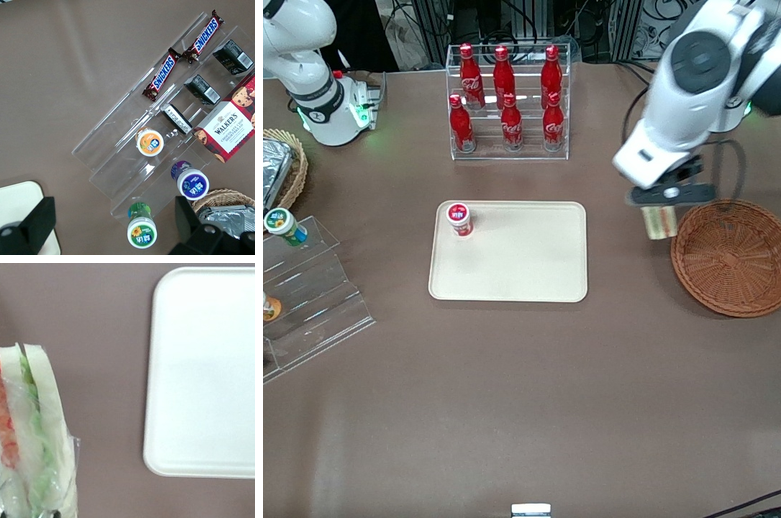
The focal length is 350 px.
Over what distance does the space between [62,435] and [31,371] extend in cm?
3.9

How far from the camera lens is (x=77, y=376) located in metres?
0.449

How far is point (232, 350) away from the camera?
0.451m

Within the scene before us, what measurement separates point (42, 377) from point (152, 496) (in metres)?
0.376

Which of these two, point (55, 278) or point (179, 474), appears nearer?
point (55, 278)

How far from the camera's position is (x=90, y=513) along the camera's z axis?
0.504 m

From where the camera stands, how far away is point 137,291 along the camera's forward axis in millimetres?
428

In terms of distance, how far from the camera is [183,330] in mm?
439

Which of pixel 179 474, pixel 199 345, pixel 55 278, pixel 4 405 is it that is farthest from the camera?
pixel 179 474

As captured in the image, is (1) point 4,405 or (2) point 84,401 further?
(2) point 84,401

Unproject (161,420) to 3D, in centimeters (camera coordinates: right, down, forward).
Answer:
(4.3, 4.1, 46.8)

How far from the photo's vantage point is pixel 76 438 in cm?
45.2

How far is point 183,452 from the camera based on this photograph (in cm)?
48.2

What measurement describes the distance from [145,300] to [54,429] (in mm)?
307

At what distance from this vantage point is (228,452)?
0.487m

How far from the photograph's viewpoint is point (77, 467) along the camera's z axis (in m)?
0.481

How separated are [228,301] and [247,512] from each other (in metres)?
0.296

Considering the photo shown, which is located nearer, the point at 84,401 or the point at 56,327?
the point at 56,327

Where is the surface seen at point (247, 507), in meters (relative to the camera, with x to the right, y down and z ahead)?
(0.169, 0.168, 0.516)

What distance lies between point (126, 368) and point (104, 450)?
0.119 metres

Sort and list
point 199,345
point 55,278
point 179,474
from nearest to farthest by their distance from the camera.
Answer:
point 55,278 < point 199,345 < point 179,474

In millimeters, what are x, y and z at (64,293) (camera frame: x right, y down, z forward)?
(-78, -117, 421)

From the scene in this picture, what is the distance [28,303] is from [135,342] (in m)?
0.141
